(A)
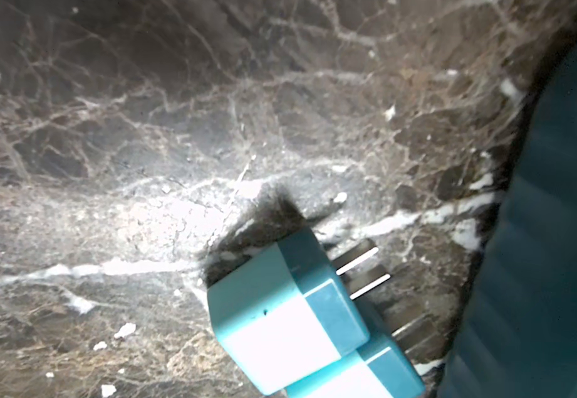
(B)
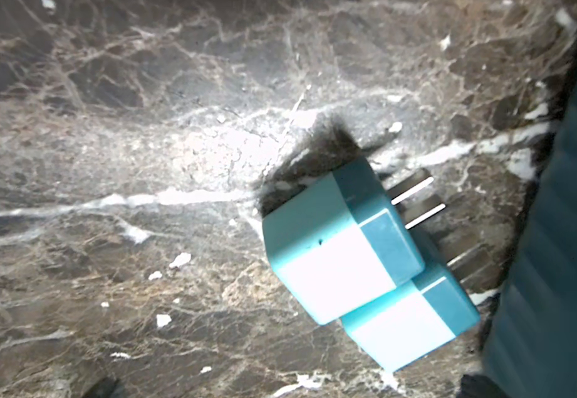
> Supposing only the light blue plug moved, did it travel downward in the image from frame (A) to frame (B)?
No.
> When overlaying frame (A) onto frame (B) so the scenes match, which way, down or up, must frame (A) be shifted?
Up.
